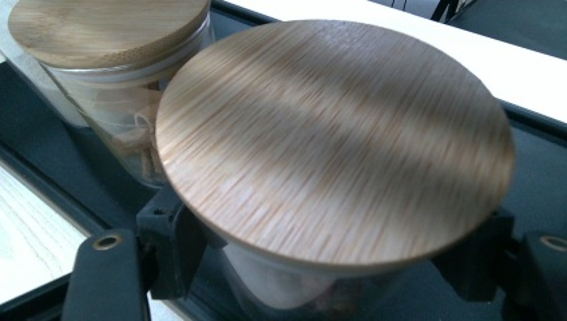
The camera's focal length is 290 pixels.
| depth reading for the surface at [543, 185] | 6.5 inches |
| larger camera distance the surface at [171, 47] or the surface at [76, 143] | the surface at [76, 143] |
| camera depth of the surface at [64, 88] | 4.1 inches |
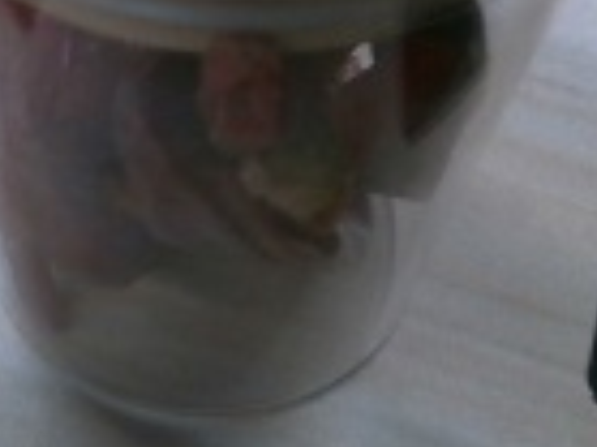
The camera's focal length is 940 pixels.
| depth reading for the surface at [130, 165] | 3.1 inches |
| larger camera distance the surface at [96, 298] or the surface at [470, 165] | the surface at [470, 165] |
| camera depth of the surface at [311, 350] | 4.6 inches |
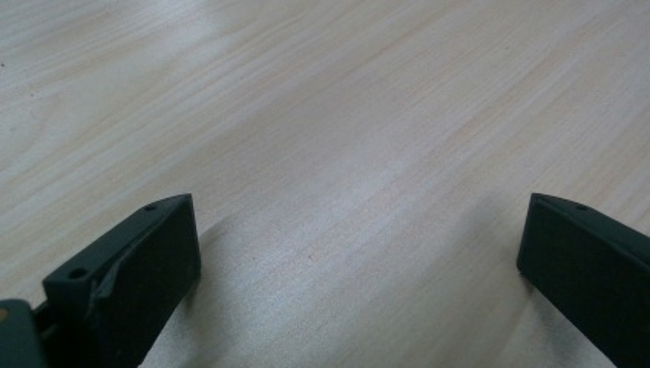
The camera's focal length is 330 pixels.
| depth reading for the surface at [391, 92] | 5.0 inches |
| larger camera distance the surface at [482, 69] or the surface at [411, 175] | the surface at [482, 69] |
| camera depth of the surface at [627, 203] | 4.1 inches |
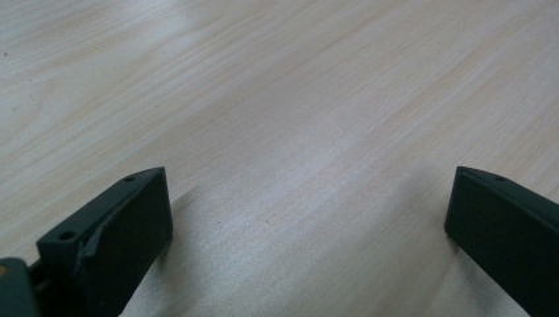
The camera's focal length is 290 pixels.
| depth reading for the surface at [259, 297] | 3.4 inches |
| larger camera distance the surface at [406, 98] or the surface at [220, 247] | the surface at [406, 98] |
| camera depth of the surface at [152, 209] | 2.9 inches |
